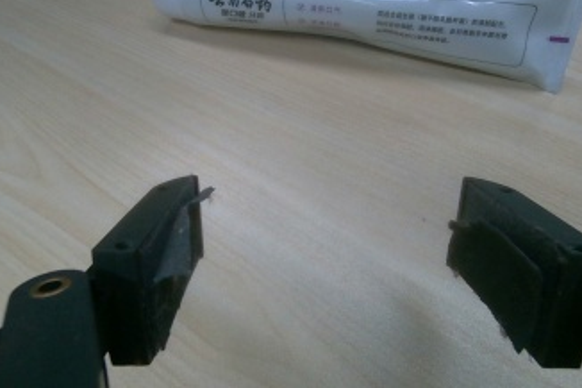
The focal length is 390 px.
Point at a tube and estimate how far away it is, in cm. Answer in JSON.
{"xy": [379, 16], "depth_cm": 16.7}
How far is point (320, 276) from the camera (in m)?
0.134
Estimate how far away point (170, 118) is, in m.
0.178
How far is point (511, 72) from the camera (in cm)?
16.8
